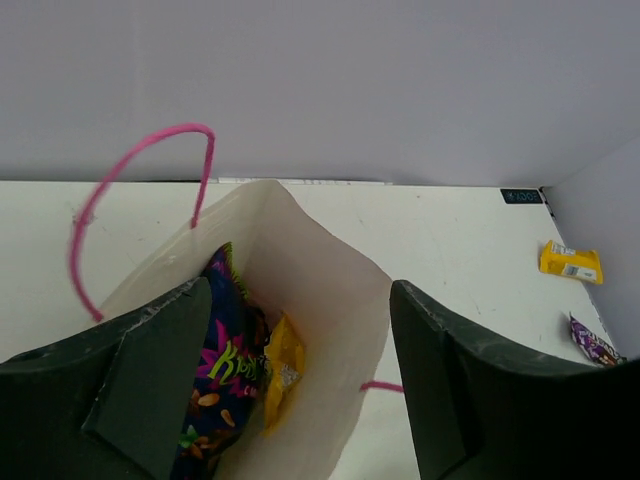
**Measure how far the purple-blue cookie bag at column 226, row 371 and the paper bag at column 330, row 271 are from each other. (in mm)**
139 millimetres.

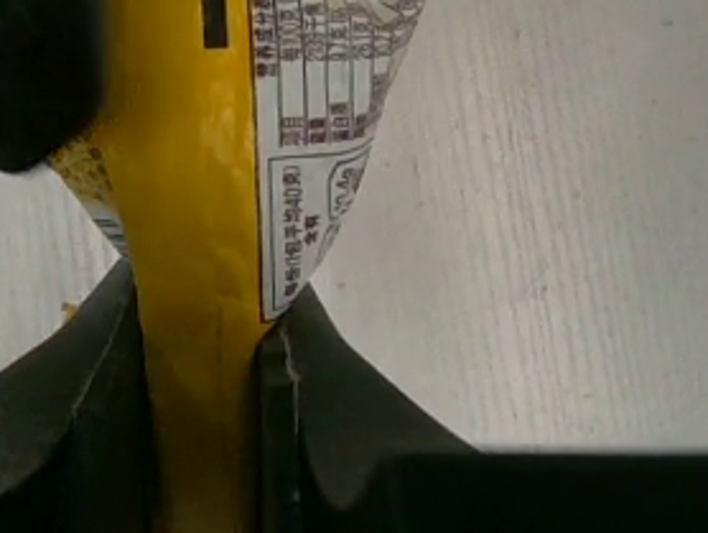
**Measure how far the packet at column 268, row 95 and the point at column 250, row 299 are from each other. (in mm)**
22 millimetres.

